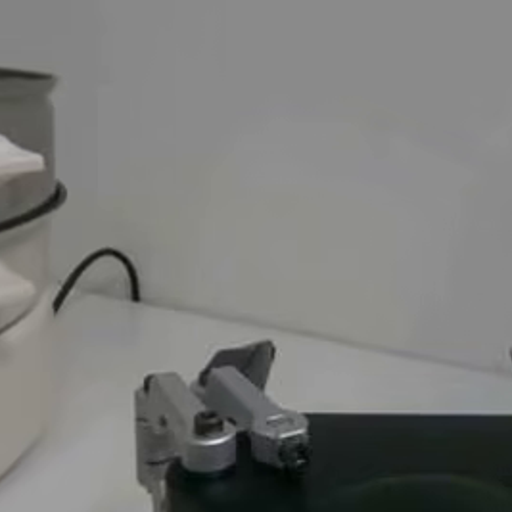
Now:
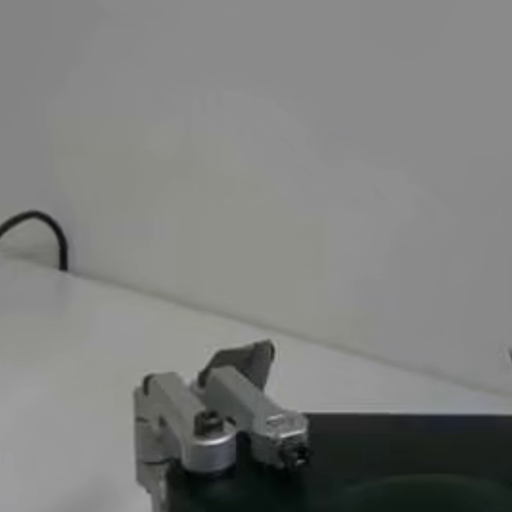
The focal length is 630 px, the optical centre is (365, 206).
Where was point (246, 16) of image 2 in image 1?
[289, 45]
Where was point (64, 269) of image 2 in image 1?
[135, 300]
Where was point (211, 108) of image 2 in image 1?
[264, 136]
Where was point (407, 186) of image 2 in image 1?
[459, 195]
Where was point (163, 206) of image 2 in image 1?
[225, 232]
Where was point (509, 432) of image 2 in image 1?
on the gripper
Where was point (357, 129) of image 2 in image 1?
[406, 144]
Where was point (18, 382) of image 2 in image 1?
[116, 412]
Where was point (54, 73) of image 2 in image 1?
[112, 116]
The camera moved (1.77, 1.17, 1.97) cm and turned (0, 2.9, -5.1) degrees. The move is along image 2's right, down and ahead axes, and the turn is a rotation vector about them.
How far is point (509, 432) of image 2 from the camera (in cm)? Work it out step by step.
Same point in image 1: it moves with the camera, so can't triangulate
Depth by eye ≈ 16.2 cm
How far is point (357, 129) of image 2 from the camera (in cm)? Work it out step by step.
Same point in image 1: (406, 144)
Lens distortion: small
Corrected for the turn = (406, 144) rotated by (0, -2.9, 5.1) degrees = (379, 147)
Parallax in x = 379 − 357 = 22 px
Pixels from centre = 379 − 365 = 14 px
Depth = (focal length × move right − pixels from centre × move ahead) / parallax = (630 × 1.77 − 14 × 1.97) / 22 = (1115.1 − 27.58) / 22 = 1087.52 / 22 = 49.4 cm
